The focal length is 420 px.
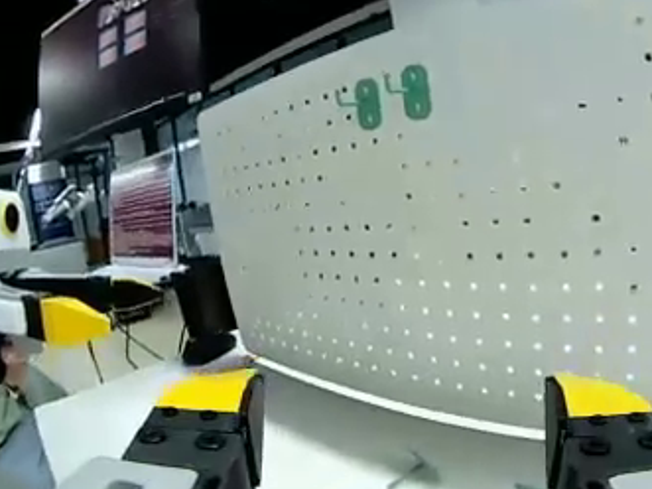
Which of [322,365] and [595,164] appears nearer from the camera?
[595,164]

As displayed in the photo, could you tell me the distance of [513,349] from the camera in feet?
1.027

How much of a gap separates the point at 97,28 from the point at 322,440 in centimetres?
92.4

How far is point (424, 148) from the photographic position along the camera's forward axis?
32.2cm

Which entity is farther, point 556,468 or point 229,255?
point 229,255

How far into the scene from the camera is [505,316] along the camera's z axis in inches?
12.26

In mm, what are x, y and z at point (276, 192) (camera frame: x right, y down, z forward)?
(-56, -58, 471)

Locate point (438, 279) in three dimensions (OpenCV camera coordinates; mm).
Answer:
(95, 31, 346)

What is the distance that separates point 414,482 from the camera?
311 millimetres

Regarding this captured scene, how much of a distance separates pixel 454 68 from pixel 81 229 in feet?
16.192

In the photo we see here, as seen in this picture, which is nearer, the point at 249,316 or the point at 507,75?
the point at 507,75

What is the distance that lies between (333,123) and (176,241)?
0.547 meters

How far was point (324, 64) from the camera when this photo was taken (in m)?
0.373

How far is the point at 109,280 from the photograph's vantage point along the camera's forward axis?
0.318 m

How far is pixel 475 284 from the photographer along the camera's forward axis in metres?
0.322

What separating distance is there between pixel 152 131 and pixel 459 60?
0.825 meters

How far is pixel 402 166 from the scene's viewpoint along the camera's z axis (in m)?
0.343

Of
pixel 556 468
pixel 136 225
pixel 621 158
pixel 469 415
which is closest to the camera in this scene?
pixel 556 468

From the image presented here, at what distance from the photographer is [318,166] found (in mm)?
413

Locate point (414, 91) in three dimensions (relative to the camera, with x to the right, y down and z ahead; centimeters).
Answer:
(7.0, -12.2, 31.3)

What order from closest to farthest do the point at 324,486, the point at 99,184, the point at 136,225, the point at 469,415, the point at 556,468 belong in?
the point at 556,468, the point at 324,486, the point at 469,415, the point at 136,225, the point at 99,184

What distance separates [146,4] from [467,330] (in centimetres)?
81.7

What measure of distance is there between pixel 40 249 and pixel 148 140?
365.1 cm
